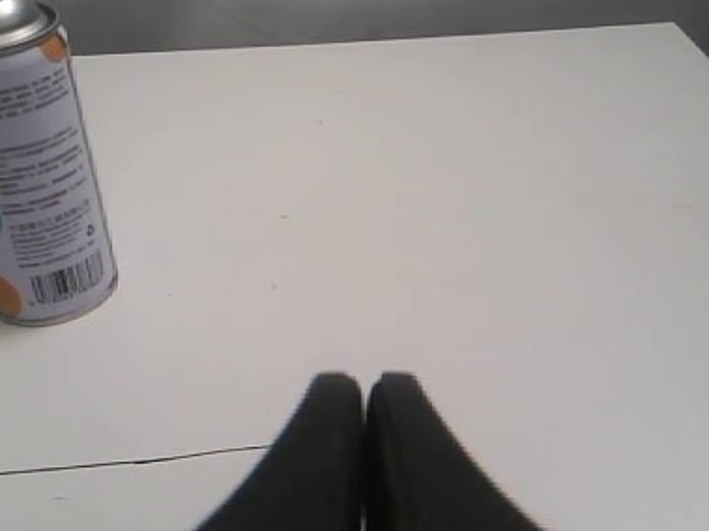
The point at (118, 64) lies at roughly 65.5 centimeters from the camera.
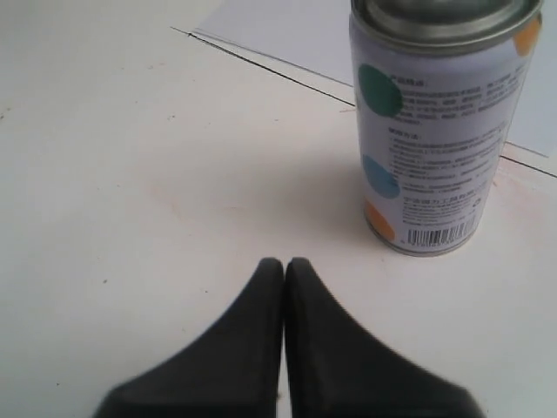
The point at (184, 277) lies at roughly 24.1 centimeters from the camera.
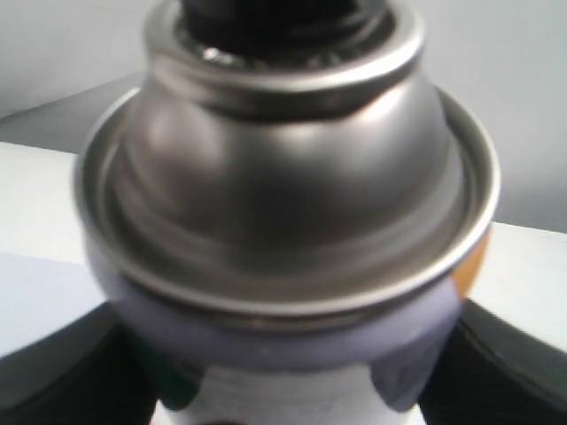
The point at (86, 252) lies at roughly 39.6 centimeters from the camera.
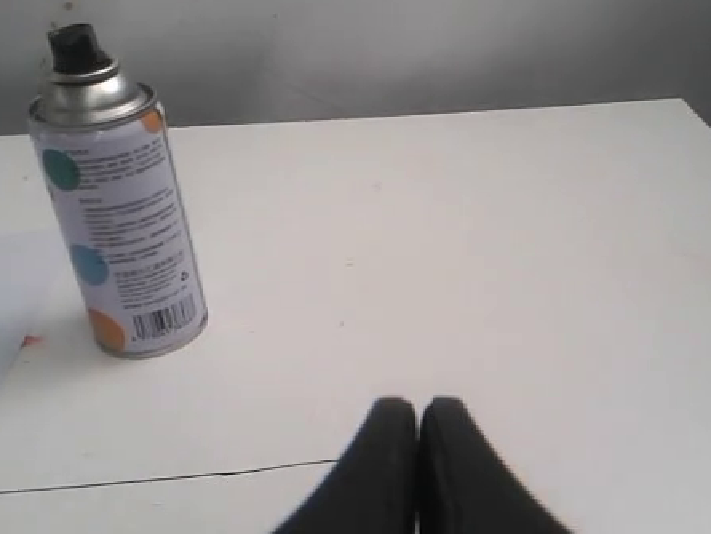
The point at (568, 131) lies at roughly 64.5 centimeters from the camera.
